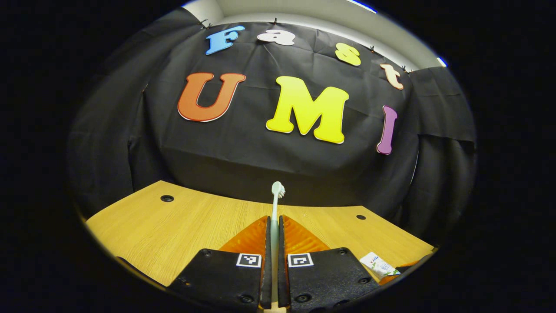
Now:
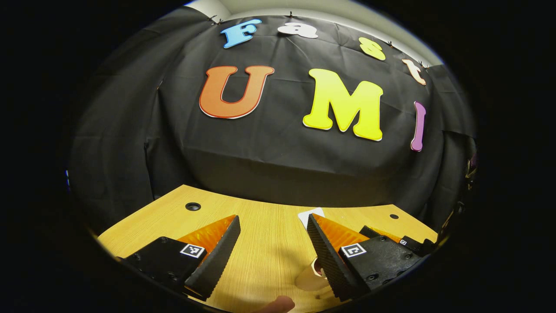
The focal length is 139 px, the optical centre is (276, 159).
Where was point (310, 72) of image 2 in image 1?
[277, 79]
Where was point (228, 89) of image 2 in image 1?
[203, 95]
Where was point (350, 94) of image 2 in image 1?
[313, 99]
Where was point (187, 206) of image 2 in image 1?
[162, 198]
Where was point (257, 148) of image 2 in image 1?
[224, 148]
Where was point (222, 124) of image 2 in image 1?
[196, 126]
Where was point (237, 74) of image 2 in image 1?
[212, 81]
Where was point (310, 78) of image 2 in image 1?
[277, 85]
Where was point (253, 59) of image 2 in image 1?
[229, 66]
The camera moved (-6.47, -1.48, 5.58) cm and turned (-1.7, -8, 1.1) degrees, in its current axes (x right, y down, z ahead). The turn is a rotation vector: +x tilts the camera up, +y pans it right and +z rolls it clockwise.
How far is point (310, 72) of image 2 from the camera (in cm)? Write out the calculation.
Match in image 1: (277, 79)
Lens distortion: too large to triangulate
Depth ≈ 45.0 cm
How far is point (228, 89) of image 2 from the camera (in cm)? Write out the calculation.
Match in image 1: (203, 95)
Lens distortion: too large to triangulate
Depth ≈ 46.5 cm
